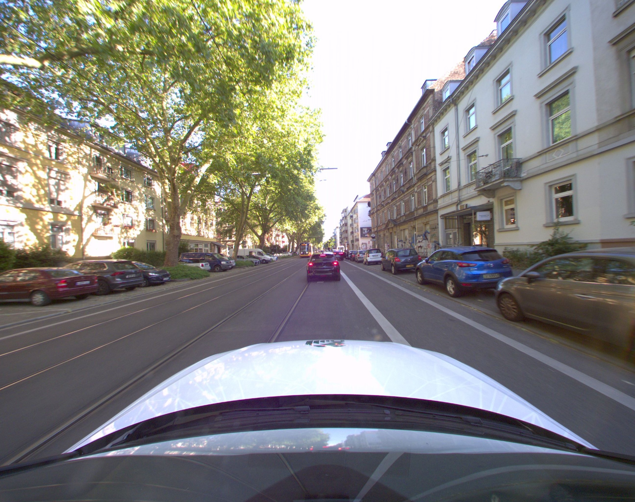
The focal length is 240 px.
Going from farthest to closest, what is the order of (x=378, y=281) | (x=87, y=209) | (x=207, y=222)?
(x=207, y=222), (x=87, y=209), (x=378, y=281)

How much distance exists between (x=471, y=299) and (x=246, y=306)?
6.60 m

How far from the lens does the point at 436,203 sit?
21.1 m

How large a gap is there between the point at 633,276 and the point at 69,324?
35.8 feet

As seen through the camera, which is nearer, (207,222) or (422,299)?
(422,299)

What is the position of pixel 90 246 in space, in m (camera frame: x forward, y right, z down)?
(22.20, -21.64, -0.28)

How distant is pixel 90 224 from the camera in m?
22.4

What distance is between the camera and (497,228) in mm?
14181

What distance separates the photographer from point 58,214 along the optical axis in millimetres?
19655

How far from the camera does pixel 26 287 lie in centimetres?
890

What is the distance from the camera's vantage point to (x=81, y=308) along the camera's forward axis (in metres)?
8.55

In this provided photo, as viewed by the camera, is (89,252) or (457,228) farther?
(89,252)

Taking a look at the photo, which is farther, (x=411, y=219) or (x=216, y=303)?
(x=411, y=219)

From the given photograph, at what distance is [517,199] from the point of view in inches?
495

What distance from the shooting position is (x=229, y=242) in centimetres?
6233

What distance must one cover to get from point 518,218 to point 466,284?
876 centimetres

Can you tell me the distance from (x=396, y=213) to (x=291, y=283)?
85.8 ft

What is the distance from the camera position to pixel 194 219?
133ft

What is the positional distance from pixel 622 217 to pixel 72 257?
31.4m

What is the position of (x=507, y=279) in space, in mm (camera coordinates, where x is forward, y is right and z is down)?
(5113, 3997, 640)

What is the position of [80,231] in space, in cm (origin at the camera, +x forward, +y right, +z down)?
(2137, -2169, -161)

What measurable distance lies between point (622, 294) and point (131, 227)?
116 ft

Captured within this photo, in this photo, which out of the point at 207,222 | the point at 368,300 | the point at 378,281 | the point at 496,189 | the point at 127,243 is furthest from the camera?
the point at 207,222
